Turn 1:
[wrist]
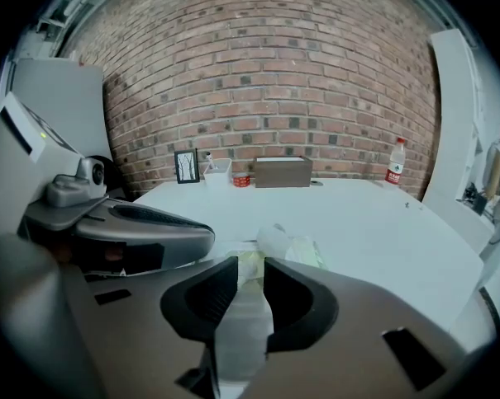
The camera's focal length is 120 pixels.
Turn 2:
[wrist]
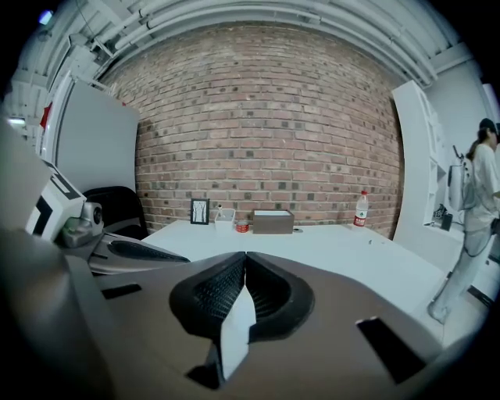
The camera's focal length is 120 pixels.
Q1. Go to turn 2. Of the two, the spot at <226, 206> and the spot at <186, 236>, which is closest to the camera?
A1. The spot at <186, 236>.

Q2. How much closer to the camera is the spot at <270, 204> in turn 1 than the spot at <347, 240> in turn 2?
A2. 100 mm.

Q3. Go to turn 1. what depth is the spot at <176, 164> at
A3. 514 mm.

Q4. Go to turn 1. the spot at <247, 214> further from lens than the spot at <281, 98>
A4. Nope.

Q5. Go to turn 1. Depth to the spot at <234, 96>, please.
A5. 396 mm.

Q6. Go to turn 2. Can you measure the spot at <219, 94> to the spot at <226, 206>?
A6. 680 mm.

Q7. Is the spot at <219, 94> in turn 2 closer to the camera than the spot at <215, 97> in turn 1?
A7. Nope.

